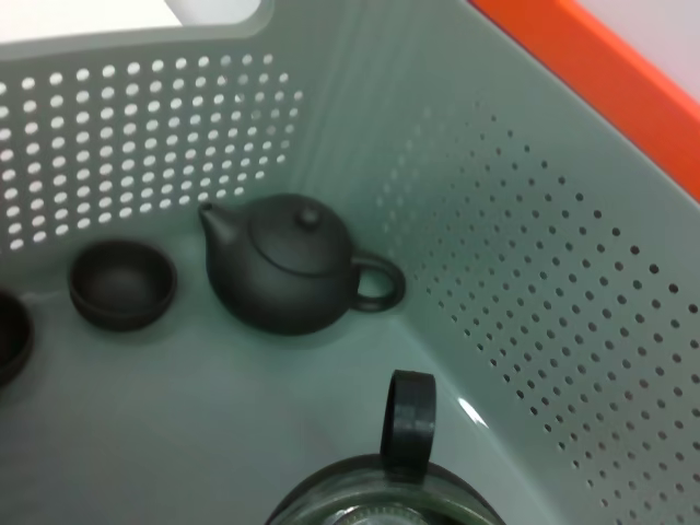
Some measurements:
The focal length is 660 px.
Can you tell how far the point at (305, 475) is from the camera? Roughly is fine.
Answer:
30 centimetres.
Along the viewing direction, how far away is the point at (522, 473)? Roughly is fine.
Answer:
33 centimetres.
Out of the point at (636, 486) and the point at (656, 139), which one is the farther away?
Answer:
The point at (636, 486).
